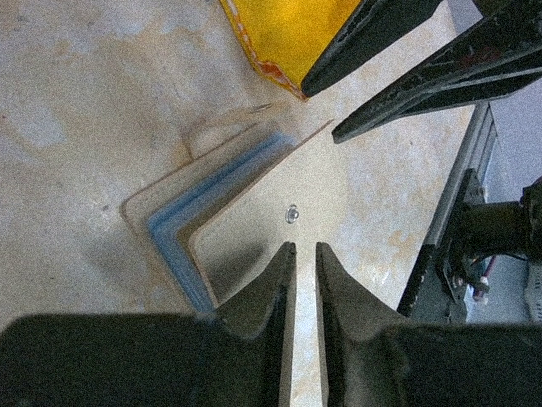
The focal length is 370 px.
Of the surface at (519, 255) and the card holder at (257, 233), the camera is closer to the card holder at (257, 233).
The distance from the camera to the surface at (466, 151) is 50 cm.
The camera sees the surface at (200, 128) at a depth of 18 cm.
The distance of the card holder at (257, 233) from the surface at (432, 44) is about 42 cm.
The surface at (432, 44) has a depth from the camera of 44 cm.
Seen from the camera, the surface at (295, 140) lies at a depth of 23 cm.
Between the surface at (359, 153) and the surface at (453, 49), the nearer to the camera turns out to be the surface at (453, 49).
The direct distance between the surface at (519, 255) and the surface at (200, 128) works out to 38 cm.
